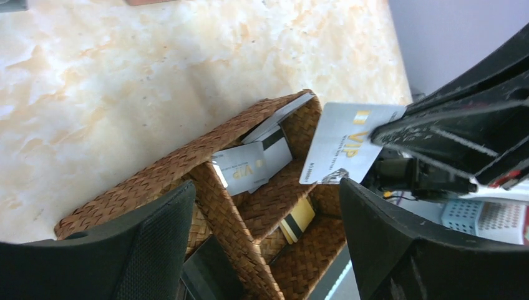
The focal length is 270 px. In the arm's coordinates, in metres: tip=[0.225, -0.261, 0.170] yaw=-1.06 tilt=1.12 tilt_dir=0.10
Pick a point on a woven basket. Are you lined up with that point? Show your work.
Woven basket: pixel (280, 269)
Where the gripper would land, going straight down: (169, 180)
Error right in the image ~ 0.139 m
Error up in the image ~ -0.110 m
Image right, in the arm's axes = (cos(yaw), sin(yaw)) = (cos(-1.06), sin(-1.06)) = (0.489, -0.872)
Image up, in the arm's axes = (-sin(yaw), cos(yaw)) = (0.872, 0.489)
Move = error right * image right + error up * image up = 0.139 * (0.489, -0.872) + (-0.110) * (0.872, 0.489) = (-0.028, -0.175) m
Target = tip + move = (0.225, -0.261) + (-0.028, -0.175) = (0.197, -0.436) m
Distance to move = sqrt((-0.028)**2 + (-0.175)**2) = 0.177 m
Lined up (within 0.02 m)? 0.177 >= 0.02, so no
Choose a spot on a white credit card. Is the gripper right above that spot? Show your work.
White credit card: pixel (342, 154)
Where the gripper would land, going straight down: (169, 180)
Error right in the image ~ 0.071 m
Error up in the image ~ 0.021 m
Image right, in the arm's axes = (cos(yaw), sin(yaw)) = (cos(-1.06), sin(-1.06)) = (0.489, -0.872)
Image up, in the arm's axes = (-sin(yaw), cos(yaw)) = (0.872, 0.489)
Move = error right * image right + error up * image up = 0.071 * (0.489, -0.872) + 0.021 * (0.872, 0.489) = (0.053, -0.052) m
Target = tip + move = (0.225, -0.261) + (0.053, -0.052) = (0.278, -0.313) m
Distance to move = sqrt(0.053**2 + (-0.052)**2) = 0.074 m
Lined up (within 0.02 m)? 0.074 >= 0.02, so no
